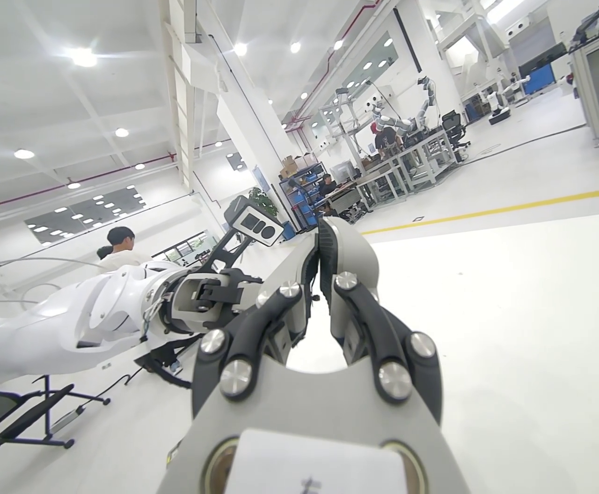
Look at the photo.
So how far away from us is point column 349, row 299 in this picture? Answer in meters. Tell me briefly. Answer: 0.08 m.
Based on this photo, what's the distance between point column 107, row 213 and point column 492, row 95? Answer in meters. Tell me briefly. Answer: roughly 10.74 m
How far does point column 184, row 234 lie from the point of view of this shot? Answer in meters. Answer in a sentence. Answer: It's about 6.94 m away.
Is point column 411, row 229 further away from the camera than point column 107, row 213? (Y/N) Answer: N
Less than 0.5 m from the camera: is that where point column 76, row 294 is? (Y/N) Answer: Y
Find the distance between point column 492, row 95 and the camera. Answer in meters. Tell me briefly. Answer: Close to 4.91 m.
